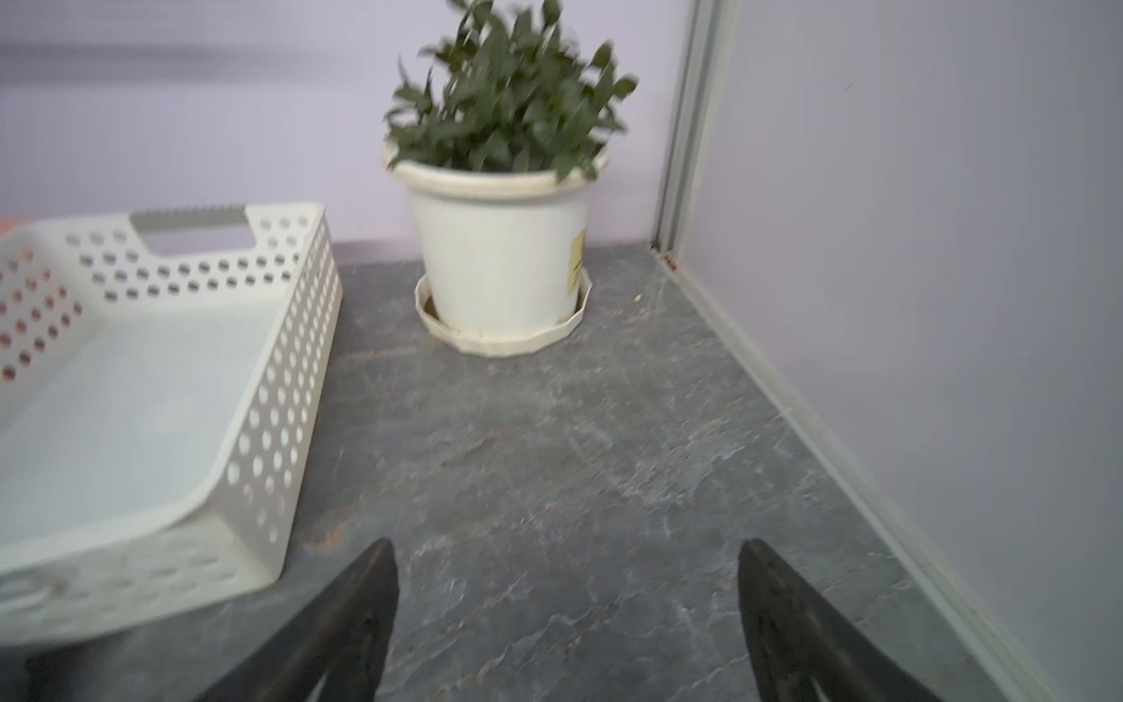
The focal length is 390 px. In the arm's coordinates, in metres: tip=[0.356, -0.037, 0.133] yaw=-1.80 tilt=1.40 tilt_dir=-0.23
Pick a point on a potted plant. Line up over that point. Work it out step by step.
Potted plant: pixel (503, 200)
Spot straight below the gripper: below the image
Gap right in the image ≈ -0.039 m
Gap up in the image ≈ 0.193 m
Image right, in the arm's axes = (cos(yaw), sin(yaw)) = (cos(-1.80), sin(-1.80)) = (-0.227, -0.974)
Image up, in the arm's axes = (-sin(yaw), cos(yaw)) = (0.974, -0.227)
Move = gap right × image right + gap up × image up = -0.039 × (-0.227, -0.974) + 0.193 × (0.974, -0.227) = (0.197, -0.006) m
New position = tip + move = (0.356, -0.037) + (0.197, -0.006) = (0.553, -0.043) m
Length of the move = √(0.197² + (-0.006)²) = 0.197 m
Lined up before moving (within 0.02 m)? 0.197 ≥ 0.02, so no
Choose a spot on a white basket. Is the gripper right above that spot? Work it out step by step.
White basket: pixel (285, 378)
Spot straight below the gripper: below the image
Gap right in the image ≈ -0.159 m
Gap up in the image ≈ 0.119 m
Image right, in the arm's axes = (cos(yaw), sin(yaw)) = (cos(-1.80), sin(-1.80)) = (-0.227, -0.974)
Image up, in the arm's axes = (-sin(yaw), cos(yaw)) = (0.974, -0.227)
Move = gap right × image right + gap up × image up = -0.159 × (-0.227, -0.974) + 0.119 × (0.974, -0.227) = (0.152, 0.128) m
New position = tip + move = (0.356, -0.037) + (0.152, 0.128) = (0.508, 0.091) m
Length of the move = √(0.152² + 0.128²) = 0.199 m
Lined up (within 0.02 m)? 0.199 ≥ 0.02, so no
